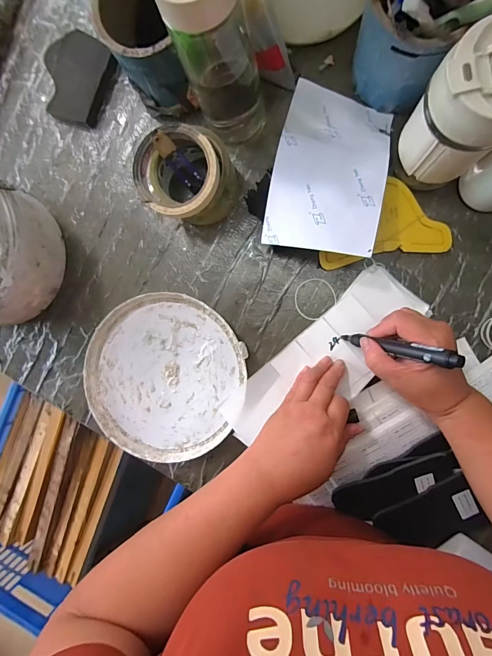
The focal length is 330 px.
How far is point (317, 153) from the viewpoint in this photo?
0.359 metres

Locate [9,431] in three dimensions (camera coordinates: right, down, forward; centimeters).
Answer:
(-50.1, 22.0, 70.2)

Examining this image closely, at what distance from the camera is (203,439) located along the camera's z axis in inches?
17.05

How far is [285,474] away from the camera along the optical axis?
1.030 feet

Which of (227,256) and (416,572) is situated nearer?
(416,572)

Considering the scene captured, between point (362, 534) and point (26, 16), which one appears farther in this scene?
point (26, 16)

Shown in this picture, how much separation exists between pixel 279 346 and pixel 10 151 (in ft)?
1.486

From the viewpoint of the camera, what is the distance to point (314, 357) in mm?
400

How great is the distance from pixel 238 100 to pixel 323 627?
443 millimetres

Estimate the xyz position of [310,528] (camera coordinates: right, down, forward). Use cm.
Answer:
(7.5, 23.4, 38.6)

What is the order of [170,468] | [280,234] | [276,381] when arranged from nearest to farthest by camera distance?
[280,234] → [276,381] → [170,468]

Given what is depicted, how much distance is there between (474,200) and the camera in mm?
364

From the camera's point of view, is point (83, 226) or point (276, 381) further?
point (83, 226)

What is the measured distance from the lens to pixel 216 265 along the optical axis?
42.8cm

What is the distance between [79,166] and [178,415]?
0.358 m

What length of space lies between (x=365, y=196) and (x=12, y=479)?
84.6 centimetres

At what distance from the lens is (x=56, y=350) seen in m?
0.464

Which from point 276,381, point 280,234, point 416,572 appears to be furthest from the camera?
point 276,381

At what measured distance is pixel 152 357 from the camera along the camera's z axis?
17.46 inches

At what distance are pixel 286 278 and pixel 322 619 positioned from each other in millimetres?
323

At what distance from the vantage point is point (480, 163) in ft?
1.088

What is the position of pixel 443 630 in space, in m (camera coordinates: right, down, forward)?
(0.109, 0.168, 0.183)

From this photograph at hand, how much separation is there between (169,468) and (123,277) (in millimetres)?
265
